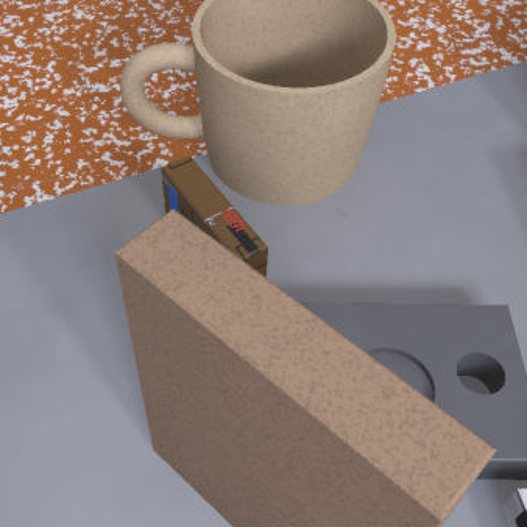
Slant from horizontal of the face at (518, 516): 90 deg
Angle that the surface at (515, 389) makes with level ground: 0 deg
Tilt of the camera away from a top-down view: 38 deg
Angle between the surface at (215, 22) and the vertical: 2 deg
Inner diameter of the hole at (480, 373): 1.6 centimetres
